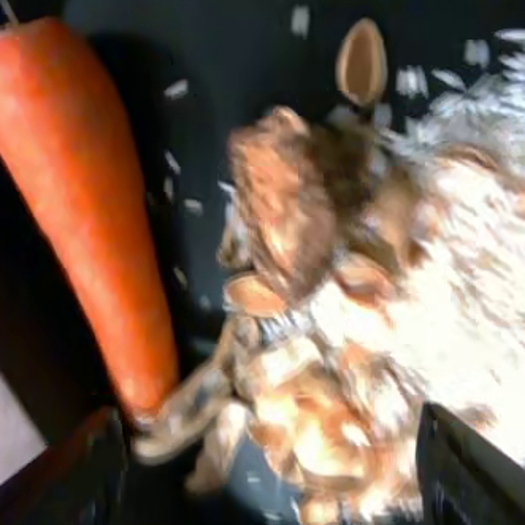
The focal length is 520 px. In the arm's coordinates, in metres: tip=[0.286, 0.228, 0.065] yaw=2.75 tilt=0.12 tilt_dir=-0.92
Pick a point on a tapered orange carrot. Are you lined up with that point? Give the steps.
Tapered orange carrot: at (75, 202)
Where the gripper would land: (288, 303)
Offset right in the picture ≈ -0.053 m
Offset up in the picture ≈ 0.029 m
Picture right, in the arm's axes = (cos(yaw), sin(yaw)) = (cos(2.75), sin(2.75)) = (-0.924, 0.382)
Picture up, in the arm's axes = (-sin(yaw), cos(yaw)) = (-0.382, -0.924)
Move = offset right * picture right + offset up * picture up = -0.053 * (-0.924, 0.382) + 0.029 * (-0.382, -0.924) = (0.038, -0.047) m
Target = tip + move = (0.286, 0.228) + (0.038, -0.047) = (0.324, 0.181) m
Distance to move = sqrt(0.038^2 + (-0.047)^2) = 0.060 m
Lined up (within 0.02 m)? 0.060 >= 0.02, so no
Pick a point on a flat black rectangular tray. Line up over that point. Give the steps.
Flat black rectangular tray: at (224, 59)
Where the gripper would land: (288, 303)
Offset right in the picture ≈ -0.020 m
Offset up in the picture ≈ 0.062 m
Picture right, in the arm's axes = (cos(yaw), sin(yaw)) = (cos(2.75), sin(2.75)) = (-0.924, 0.382)
Picture up, in the arm's axes = (-sin(yaw), cos(yaw)) = (-0.382, -0.924)
Move = offset right * picture right + offset up * picture up = -0.020 * (-0.924, 0.382) + 0.062 * (-0.382, -0.924) = (-0.005, -0.065) m
Target = tip + move = (0.286, 0.228) + (-0.005, -0.065) = (0.281, 0.163) m
Distance to move = sqrt((-0.005)^2 + (-0.065)^2) = 0.065 m
Lined up already (within 0.02 m)? 0.065 >= 0.02, so no
